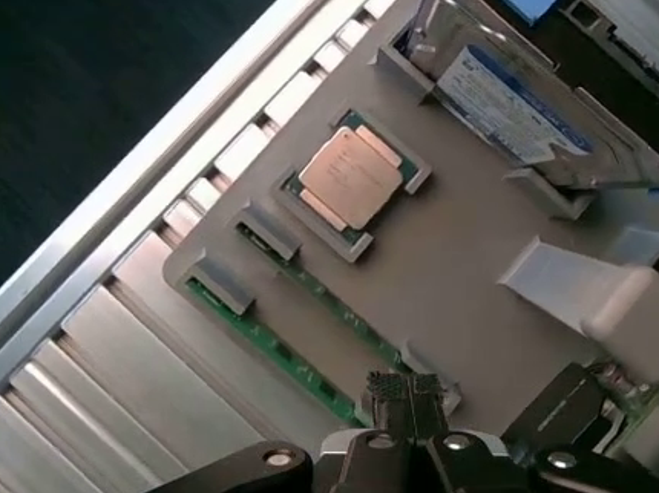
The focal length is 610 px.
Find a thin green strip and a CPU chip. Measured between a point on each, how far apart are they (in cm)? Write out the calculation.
Thin green strip: pixel (279, 357), depth ≈ 29.7 cm
CPU chip: pixel (350, 173), depth ≈ 30.9 cm
Gap across the image ≈ 9.7 cm
Depth gap = 30.9 - 29.7 = 1.2 cm
Straight-line distance = √(gap across the image² + depth gap²) = √(9.7² + 1.2²) = 9.8 cm
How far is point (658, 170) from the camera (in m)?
0.19
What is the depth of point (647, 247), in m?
0.30
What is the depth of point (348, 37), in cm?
33.4
